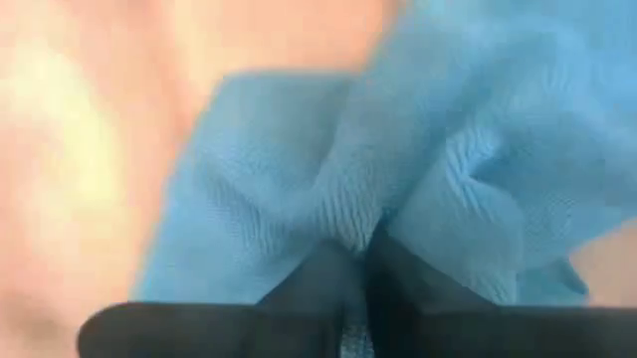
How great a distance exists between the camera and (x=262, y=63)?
129 millimetres

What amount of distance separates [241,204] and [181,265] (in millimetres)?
34

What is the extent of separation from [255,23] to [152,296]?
0.371ft

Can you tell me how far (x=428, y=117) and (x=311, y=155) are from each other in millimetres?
39

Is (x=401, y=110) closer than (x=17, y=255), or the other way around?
(x=401, y=110)

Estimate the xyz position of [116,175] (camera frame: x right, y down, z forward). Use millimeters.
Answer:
(-85, -3, 135)

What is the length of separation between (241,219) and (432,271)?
0.066 metres

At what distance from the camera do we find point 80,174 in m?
0.136

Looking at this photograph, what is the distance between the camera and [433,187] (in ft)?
0.317

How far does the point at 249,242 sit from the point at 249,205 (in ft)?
0.041

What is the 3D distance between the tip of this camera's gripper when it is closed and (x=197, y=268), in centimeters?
5.7

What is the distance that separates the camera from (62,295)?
0.139 meters

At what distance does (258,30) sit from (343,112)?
54 millimetres

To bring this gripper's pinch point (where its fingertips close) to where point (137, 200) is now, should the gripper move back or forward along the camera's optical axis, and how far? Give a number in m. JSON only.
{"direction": "forward", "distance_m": 0.025}

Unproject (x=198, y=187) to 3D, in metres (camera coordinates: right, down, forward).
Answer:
(-0.044, 0.002, 0.115)

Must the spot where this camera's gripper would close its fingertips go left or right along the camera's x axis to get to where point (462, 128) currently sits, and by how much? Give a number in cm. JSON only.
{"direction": "right", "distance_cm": 3.4}

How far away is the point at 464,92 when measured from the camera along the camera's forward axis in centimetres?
10.2

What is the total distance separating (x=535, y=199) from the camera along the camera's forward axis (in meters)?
0.102

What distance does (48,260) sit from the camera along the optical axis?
13.8 centimetres

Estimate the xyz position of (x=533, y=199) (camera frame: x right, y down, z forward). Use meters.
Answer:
(0.068, 0.006, 0.102)

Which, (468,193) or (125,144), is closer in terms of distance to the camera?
(468,193)

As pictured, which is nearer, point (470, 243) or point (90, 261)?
point (470, 243)

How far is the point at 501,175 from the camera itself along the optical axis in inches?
4.04

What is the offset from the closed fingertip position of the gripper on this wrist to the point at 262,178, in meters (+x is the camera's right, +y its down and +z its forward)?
(-0.030, -0.020, 0.000)

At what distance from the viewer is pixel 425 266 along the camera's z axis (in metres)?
0.075
